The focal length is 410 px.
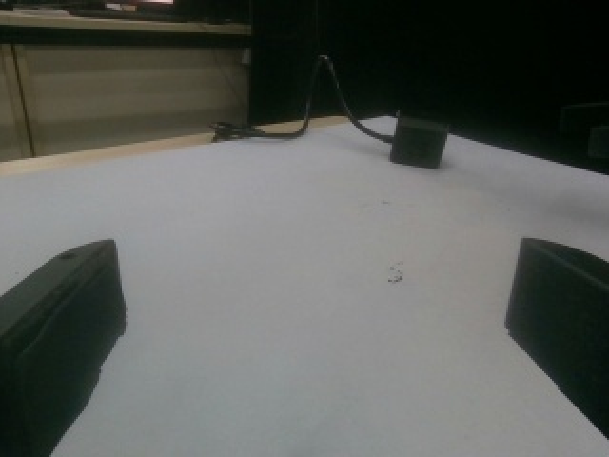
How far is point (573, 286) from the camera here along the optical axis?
0.254 feet

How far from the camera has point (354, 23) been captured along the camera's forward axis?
3.557 ft

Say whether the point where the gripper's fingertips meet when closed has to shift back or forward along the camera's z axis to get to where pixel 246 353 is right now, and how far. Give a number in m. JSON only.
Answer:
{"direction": "forward", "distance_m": 0.092}

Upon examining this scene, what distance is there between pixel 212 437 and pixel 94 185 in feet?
0.870

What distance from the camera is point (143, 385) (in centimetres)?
17.8

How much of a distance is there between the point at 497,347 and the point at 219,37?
166.8cm

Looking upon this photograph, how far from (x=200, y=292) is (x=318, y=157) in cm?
29.3

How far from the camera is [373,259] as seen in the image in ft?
0.994

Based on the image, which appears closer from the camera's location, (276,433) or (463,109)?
(276,433)

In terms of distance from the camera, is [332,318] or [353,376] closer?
[353,376]

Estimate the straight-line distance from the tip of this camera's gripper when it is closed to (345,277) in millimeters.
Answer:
170

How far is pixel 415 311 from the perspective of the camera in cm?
25.7

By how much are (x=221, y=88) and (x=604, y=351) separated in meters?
1.882

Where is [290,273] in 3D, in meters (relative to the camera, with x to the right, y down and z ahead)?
(-0.010, 0.030, 0.273)

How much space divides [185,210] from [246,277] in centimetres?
10.1

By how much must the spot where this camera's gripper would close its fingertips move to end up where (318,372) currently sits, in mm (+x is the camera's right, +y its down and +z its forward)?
(5, 64, 89)

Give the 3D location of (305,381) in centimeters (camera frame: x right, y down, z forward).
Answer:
(0.0, 7.3, 19.5)

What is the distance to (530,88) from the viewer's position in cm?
75.0

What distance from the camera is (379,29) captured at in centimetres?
101.6

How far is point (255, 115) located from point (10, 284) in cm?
149.4

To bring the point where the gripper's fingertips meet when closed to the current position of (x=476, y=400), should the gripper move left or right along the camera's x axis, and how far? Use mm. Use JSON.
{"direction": "right", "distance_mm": 80}

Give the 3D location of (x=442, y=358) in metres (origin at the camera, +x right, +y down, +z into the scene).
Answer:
(0.073, 0.069, 0.224)

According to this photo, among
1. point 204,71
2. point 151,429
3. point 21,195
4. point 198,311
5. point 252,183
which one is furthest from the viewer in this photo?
point 204,71

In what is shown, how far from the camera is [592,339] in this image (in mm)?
74

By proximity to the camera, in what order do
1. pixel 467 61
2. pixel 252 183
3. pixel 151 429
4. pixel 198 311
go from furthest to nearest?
pixel 467 61 → pixel 252 183 → pixel 198 311 → pixel 151 429

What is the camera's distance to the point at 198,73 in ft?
5.485

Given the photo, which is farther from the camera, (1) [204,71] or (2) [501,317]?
(1) [204,71]
